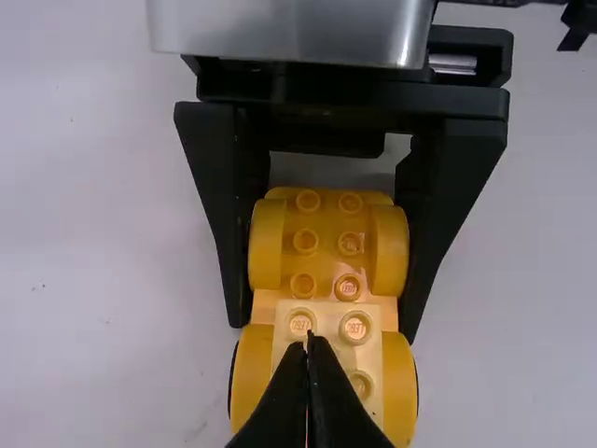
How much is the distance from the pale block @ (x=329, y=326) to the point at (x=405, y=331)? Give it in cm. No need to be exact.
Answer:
4 cm or so.
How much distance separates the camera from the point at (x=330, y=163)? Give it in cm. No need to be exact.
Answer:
I'd say 18 cm.
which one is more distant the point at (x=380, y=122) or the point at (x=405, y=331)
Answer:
The point at (x=405, y=331) is further.
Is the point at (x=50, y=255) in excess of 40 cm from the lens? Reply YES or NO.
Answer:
NO.
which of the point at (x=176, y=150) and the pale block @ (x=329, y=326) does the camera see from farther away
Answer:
Farther: the point at (x=176, y=150)
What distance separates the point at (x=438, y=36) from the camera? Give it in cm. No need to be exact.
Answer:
Roughly 10 cm from the viewpoint.
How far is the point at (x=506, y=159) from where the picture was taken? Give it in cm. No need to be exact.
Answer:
Around 18 cm.
